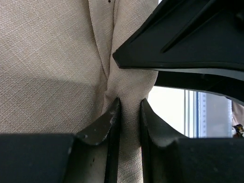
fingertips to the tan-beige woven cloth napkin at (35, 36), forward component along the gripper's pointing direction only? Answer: 0.6 cm
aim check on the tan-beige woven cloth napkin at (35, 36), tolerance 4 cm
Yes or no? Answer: no
